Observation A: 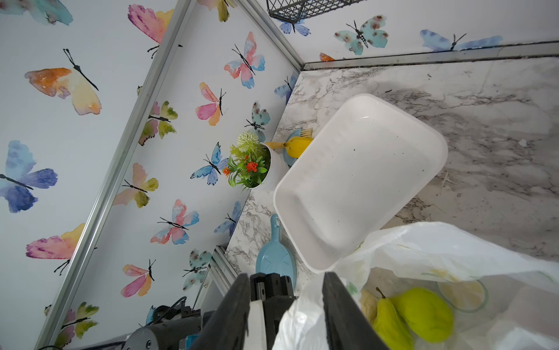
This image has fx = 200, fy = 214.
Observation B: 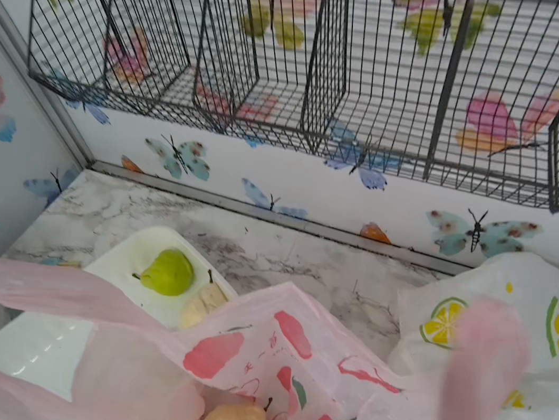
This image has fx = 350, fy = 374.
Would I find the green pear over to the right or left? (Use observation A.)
right
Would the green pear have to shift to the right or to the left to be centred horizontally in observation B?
right
